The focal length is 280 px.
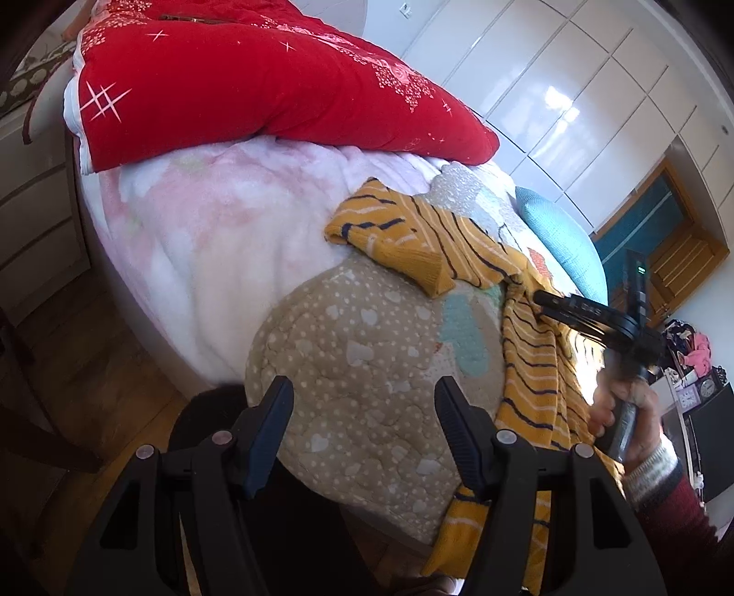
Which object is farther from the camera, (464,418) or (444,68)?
(444,68)

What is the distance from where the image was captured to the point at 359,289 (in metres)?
0.202

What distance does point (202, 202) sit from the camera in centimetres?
18.1

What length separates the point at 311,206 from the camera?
24.2cm

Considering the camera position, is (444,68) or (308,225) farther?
(444,68)

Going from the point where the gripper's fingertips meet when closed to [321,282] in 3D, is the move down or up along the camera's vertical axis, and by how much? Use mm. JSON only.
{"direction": "up", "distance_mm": 50}

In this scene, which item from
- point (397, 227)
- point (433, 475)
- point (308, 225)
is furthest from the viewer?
point (397, 227)

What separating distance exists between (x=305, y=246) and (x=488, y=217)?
47.0 cm

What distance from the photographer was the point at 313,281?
18.9cm

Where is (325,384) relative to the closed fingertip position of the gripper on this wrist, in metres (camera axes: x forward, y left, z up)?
(0.040, 0.024, -0.015)

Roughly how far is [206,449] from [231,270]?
0.439 ft

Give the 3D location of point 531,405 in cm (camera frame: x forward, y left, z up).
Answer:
(21.4, -15.4, -9.3)

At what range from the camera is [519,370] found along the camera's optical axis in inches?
9.36

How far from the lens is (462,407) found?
0.291 ft

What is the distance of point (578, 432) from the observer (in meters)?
0.244

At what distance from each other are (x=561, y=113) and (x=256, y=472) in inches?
97.92

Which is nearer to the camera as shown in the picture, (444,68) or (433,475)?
(433,475)

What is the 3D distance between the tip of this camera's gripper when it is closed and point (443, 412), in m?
0.045

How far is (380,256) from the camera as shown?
0.213m

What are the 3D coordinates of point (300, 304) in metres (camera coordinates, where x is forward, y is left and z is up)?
(0.178, 0.042, 0.000)

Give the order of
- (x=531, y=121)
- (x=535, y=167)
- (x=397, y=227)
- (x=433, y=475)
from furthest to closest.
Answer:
(x=535, y=167), (x=531, y=121), (x=397, y=227), (x=433, y=475)

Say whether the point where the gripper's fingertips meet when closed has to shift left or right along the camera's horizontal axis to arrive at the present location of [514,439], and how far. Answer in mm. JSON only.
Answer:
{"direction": "right", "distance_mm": 45}

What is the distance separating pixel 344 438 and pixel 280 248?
0.137 m

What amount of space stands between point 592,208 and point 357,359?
2.497 meters

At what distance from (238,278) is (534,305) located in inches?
14.21

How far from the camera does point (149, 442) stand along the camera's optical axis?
0.401 meters

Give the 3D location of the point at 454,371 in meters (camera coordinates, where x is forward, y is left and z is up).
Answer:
(0.206, -0.069, -0.051)
